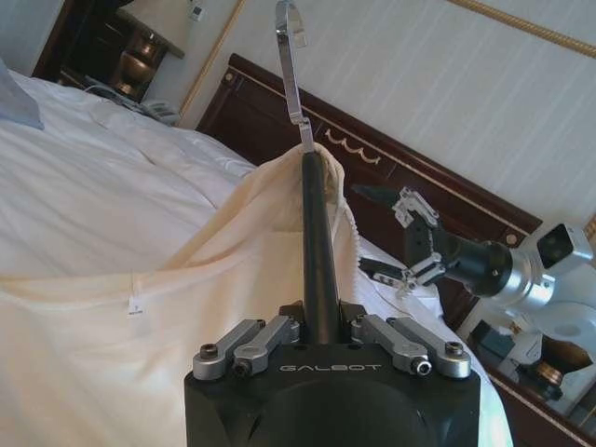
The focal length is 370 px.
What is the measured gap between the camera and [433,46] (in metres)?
1.93

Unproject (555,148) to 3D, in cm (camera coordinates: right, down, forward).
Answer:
(120.9, -38.0, 172.7)

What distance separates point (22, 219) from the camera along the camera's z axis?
0.45 m

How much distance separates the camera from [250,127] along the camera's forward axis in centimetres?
223.4

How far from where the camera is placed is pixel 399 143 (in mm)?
1921

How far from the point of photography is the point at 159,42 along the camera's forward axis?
7.525 feet

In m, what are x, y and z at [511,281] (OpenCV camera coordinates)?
(0.239, 0.060, 0.413)

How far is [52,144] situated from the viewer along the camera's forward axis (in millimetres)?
757

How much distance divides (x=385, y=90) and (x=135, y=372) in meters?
2.02

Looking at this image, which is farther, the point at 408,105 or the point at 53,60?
the point at 53,60

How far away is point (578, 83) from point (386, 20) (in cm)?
100.3

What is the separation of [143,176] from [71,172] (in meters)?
0.24

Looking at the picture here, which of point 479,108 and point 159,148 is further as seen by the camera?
point 479,108

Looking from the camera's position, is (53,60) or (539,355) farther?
(53,60)

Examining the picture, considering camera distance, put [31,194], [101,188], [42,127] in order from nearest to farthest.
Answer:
[31,194]
[101,188]
[42,127]

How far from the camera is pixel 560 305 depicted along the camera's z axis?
0.42 metres

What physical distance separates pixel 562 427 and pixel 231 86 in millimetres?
2305

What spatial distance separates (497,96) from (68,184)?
191.9cm

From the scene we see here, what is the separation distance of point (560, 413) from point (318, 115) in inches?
68.05

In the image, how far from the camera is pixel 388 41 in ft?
6.60

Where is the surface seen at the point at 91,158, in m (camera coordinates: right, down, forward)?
(-0.478, -0.160, 0.835)

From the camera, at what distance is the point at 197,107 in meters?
2.42

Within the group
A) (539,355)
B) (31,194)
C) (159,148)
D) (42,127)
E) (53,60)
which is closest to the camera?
(31,194)
